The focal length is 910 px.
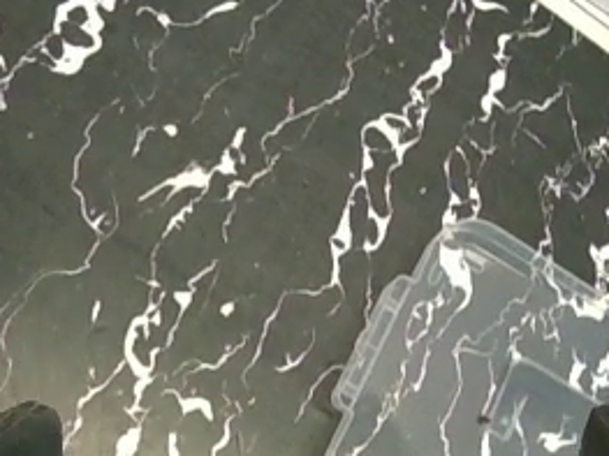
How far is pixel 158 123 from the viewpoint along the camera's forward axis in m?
0.448

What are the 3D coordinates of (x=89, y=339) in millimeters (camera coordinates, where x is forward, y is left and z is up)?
(409, 95, -50)

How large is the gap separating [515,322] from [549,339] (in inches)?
0.86

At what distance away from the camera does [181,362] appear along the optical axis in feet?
1.366

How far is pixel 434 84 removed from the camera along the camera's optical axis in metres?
0.499

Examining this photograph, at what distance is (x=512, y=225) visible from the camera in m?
0.487

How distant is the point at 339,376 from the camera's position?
1.428ft

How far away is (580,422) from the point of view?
46.4 cm

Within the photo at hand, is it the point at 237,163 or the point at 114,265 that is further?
the point at 237,163

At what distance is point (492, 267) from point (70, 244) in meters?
0.212

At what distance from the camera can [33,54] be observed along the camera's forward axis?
441mm

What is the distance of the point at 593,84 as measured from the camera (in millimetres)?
530

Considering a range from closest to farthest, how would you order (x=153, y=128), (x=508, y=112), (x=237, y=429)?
(x=237, y=429) → (x=153, y=128) → (x=508, y=112)

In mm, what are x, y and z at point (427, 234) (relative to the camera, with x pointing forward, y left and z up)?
(471, -64, -4)

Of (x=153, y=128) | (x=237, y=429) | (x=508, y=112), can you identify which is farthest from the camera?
(x=508, y=112)

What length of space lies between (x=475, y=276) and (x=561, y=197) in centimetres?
7.4

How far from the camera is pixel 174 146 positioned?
447 mm

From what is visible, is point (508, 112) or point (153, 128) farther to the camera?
point (508, 112)

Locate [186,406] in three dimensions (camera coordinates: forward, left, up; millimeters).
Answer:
(411, 53, -81)

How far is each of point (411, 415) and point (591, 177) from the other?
17.9cm

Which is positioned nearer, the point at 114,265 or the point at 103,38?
the point at 114,265

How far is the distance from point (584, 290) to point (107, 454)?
264mm
